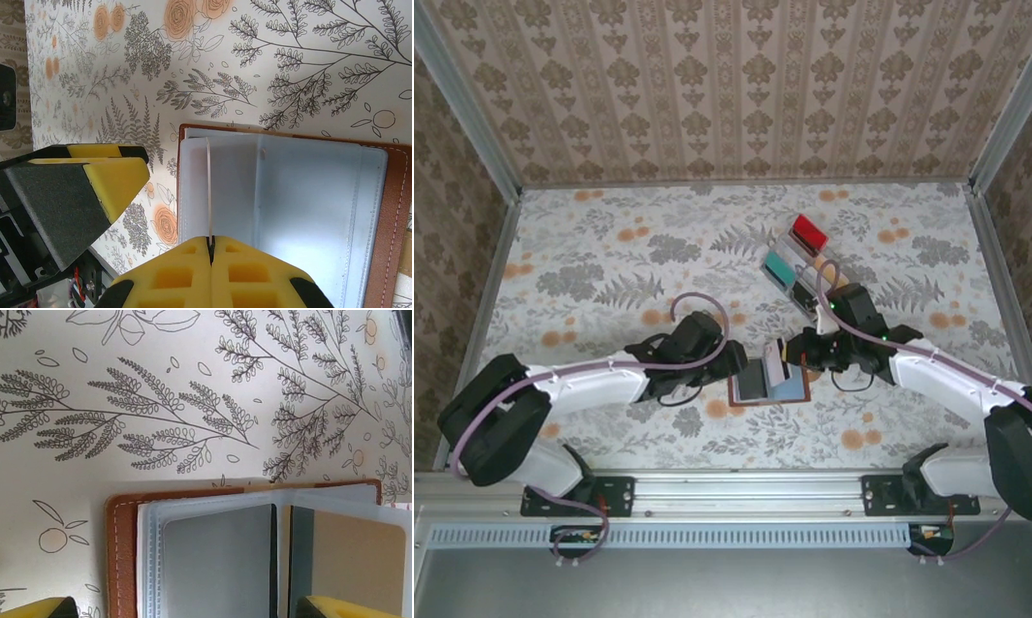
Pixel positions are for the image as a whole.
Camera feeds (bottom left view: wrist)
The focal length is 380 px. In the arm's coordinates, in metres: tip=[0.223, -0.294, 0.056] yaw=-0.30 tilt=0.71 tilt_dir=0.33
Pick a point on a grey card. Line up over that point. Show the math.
Grey card: pixel (215, 601)
Where the gripper would land: (124, 577)
Gap right in the picture ≈ 0.035 m
Gap up in the picture ≈ -0.015 m
Picture right, in the arm's axes = (cos(yaw), sin(yaw)) = (cos(-0.30), sin(-0.30)) = (0.955, -0.296)
Picture up, in the arm's axes = (-sin(yaw), cos(yaw)) = (0.296, 0.955)
Move = gap right · picture right + gap up · picture up = 0.035 · (0.955, -0.296) + (-0.015) · (0.296, 0.955) = (0.029, -0.025) m
Target = tip + move = (0.223, -0.294) + (0.029, -0.025) = (0.252, -0.319) m
Length of the move = √(0.029² + (-0.025)²) = 0.038 m
Already lined up (within 0.02 m)? 0.038 ≥ 0.02, so no
